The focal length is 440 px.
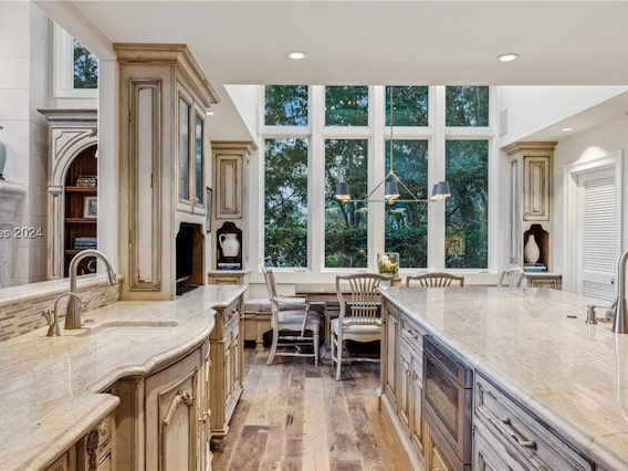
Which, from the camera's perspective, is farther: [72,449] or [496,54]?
[496,54]

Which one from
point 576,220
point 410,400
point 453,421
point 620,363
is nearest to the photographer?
point 620,363

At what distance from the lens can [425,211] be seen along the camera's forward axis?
6294 mm

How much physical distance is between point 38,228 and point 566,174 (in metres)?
5.90

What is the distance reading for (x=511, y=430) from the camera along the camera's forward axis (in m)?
1.26

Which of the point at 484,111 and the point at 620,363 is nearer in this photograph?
the point at 620,363

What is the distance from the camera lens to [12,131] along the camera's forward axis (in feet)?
13.0

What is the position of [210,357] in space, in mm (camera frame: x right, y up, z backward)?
(-646, -763, -2753)

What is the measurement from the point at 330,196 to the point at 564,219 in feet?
9.88

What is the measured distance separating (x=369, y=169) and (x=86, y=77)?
362cm

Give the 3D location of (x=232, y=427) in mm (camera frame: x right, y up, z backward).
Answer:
(-584, -1376, -3166)

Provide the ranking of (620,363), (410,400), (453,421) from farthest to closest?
(410,400), (453,421), (620,363)

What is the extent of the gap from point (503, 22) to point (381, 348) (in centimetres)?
237

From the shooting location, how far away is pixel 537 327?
1931 mm

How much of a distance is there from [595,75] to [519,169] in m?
2.56

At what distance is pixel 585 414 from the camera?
100 cm

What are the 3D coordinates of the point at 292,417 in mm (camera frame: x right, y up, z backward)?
(-165, -1389, -3372)

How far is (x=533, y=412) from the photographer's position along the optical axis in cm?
114

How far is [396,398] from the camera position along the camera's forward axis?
2.99 meters

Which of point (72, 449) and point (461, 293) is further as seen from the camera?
point (461, 293)

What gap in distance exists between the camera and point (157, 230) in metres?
2.78

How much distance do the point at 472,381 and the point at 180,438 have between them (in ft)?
3.81

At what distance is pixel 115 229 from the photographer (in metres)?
2.74
